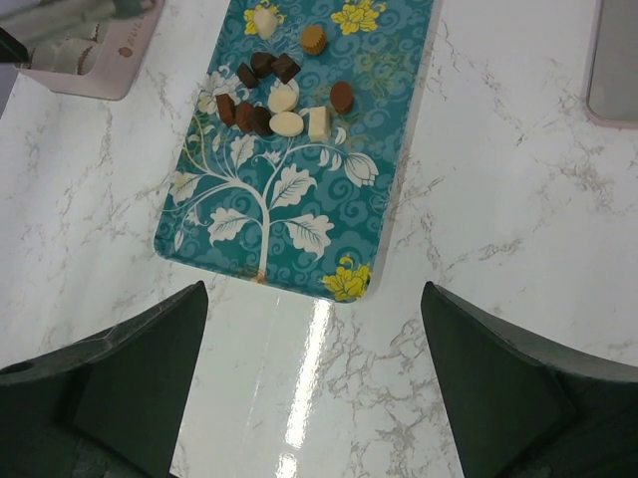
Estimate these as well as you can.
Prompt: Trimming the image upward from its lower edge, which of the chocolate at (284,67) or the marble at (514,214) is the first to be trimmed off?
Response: the marble

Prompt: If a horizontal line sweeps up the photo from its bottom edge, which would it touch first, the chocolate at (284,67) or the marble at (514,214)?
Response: the marble

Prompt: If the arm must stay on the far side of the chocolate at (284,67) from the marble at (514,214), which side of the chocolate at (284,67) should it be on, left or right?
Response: left

